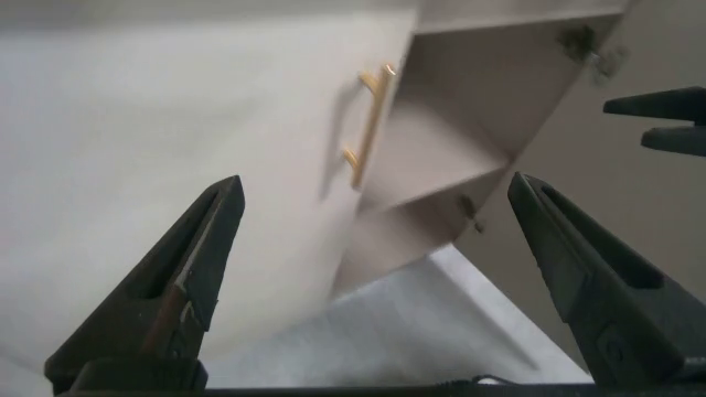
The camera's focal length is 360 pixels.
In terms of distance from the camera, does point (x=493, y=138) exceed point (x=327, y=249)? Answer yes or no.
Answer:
Yes
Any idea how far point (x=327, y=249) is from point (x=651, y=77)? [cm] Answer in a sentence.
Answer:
Point (x=327, y=249) and point (x=651, y=77) sit about 49.1 cm from each other.
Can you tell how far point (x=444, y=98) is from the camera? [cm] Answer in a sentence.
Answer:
The distance between the lens and point (x=444, y=98) is 74.9 cm.
